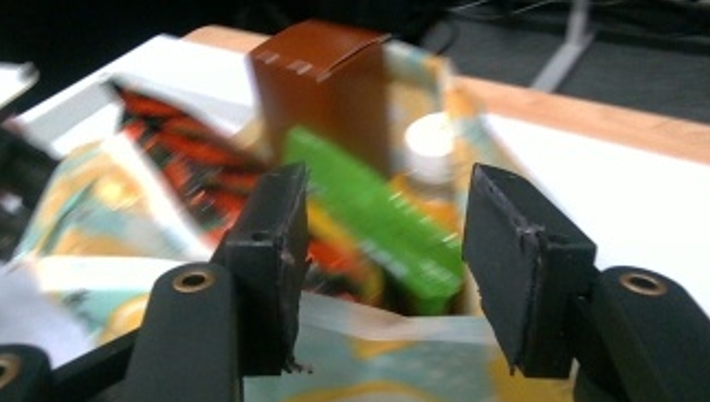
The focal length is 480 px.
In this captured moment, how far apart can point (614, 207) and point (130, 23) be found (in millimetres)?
1439

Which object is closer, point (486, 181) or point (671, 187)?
point (486, 181)

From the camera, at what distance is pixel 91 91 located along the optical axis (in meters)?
0.574

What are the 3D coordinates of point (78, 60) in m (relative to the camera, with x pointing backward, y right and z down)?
(-1.300, -0.780, -0.396)

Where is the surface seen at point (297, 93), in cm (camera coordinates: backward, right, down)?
(-23.1, -2.8, -5.3)

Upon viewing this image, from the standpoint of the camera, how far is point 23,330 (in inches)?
14.53

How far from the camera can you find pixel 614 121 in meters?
0.484

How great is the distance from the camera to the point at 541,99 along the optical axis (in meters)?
0.525

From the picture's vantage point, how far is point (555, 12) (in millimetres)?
1911

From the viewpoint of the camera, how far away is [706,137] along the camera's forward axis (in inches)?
17.83

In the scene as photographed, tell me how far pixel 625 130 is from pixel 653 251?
16.9cm

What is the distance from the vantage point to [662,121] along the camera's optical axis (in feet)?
1.560

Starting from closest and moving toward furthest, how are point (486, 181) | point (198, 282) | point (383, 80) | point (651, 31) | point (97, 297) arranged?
point (198, 282) → point (486, 181) → point (97, 297) → point (383, 80) → point (651, 31)

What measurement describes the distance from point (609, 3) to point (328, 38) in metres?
2.031

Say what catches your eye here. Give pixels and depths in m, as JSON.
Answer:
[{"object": "green packet", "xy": [370, 192], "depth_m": 0.215}]

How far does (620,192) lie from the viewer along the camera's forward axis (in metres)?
0.394

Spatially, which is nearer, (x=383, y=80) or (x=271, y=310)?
(x=271, y=310)

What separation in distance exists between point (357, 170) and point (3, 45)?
4.325ft
